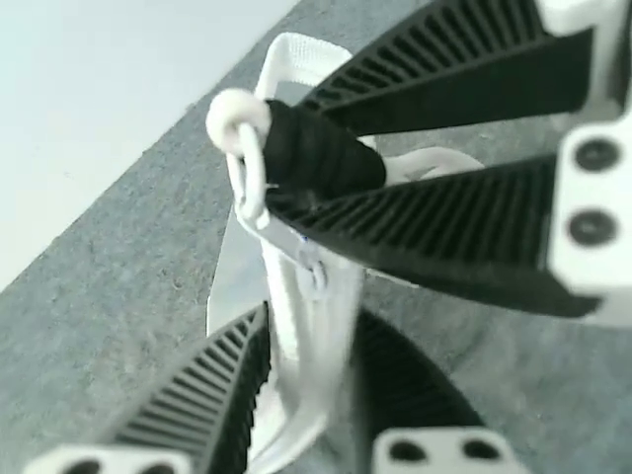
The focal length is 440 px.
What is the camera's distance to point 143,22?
15.90 inches

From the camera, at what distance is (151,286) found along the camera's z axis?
346mm

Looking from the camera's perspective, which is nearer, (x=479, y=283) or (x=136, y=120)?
(x=479, y=283)

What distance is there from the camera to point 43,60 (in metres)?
0.373

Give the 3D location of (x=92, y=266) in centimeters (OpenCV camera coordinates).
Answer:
(-19.0, 2.2, 38.2)

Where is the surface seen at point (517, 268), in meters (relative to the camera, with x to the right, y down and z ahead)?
(0.029, 0.004, 0.064)

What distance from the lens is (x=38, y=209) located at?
0.427 metres

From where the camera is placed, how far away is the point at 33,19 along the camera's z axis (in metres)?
0.355

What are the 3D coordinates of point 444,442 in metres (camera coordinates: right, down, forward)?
(0.021, 0.032, 0.071)

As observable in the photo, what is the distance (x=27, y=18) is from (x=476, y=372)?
1.359ft

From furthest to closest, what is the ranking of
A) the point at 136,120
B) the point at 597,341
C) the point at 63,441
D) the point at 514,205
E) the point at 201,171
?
the point at 136,120 → the point at 201,171 → the point at 63,441 → the point at 597,341 → the point at 514,205

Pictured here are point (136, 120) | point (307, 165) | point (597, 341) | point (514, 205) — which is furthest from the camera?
point (136, 120)

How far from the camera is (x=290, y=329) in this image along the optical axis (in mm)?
114

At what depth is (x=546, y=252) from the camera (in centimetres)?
6.2

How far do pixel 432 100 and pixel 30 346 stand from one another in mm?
399

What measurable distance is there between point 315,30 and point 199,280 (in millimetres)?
247

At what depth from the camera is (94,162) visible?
436 millimetres

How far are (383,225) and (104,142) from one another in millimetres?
423

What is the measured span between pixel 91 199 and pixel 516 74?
0.447m

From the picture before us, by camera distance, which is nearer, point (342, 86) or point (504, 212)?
point (504, 212)

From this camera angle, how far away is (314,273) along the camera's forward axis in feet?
0.371

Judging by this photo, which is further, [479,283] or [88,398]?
[88,398]

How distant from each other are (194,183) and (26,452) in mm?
238
